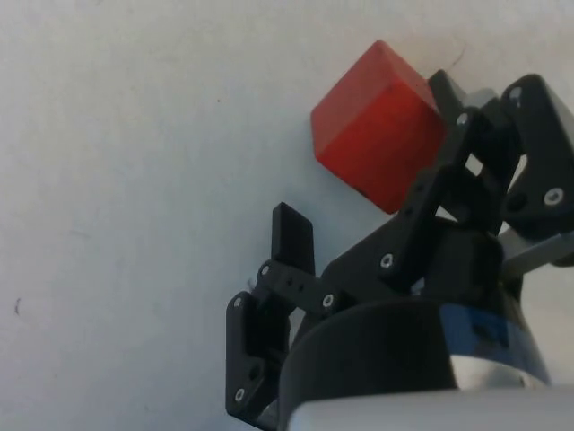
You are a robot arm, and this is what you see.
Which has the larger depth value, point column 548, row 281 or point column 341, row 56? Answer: point column 548, row 281
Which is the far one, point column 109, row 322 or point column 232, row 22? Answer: point column 109, row 322
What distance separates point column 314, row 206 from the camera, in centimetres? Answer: 30.9
